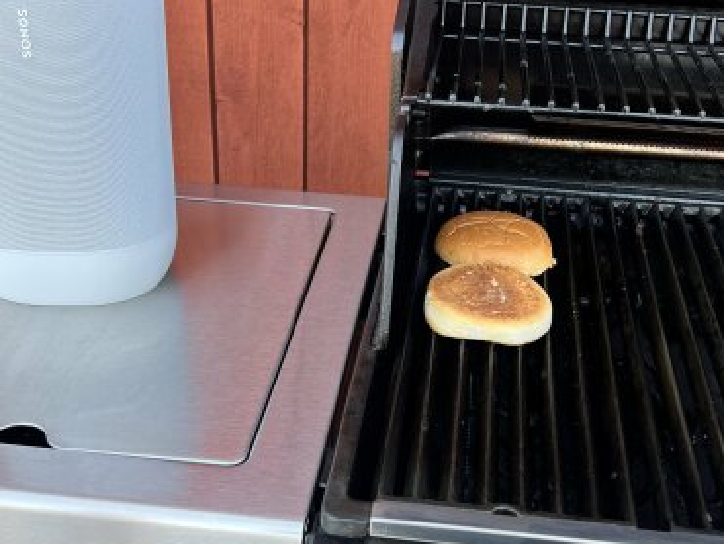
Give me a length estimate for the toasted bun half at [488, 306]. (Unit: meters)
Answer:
approximately 0.088 meters
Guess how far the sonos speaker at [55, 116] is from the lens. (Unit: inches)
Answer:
approximately 37.5 inches
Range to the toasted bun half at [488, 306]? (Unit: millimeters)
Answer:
approximately 975 millimeters
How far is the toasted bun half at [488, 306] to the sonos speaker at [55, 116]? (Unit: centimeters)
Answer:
approximately 32.3 centimeters
